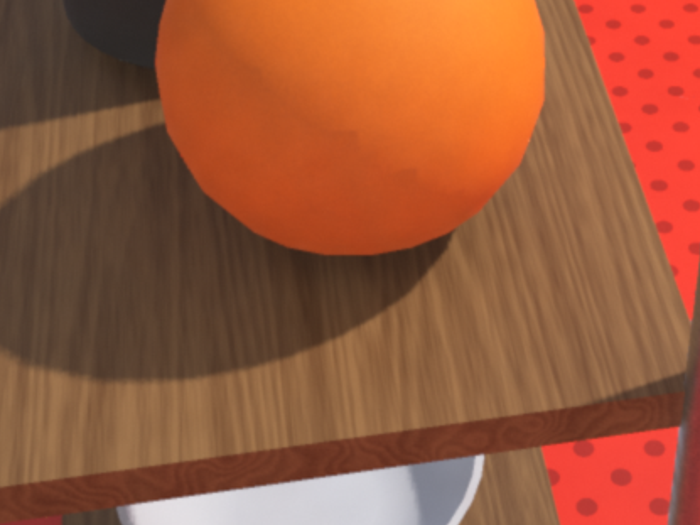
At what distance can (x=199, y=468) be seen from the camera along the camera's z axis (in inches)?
12.36

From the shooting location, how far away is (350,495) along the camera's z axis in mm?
581

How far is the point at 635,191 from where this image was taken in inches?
14.08

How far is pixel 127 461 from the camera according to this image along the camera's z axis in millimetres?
313

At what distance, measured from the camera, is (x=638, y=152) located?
2.390 feet

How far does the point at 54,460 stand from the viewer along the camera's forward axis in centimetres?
31.5

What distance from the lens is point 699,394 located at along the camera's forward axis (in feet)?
1.013
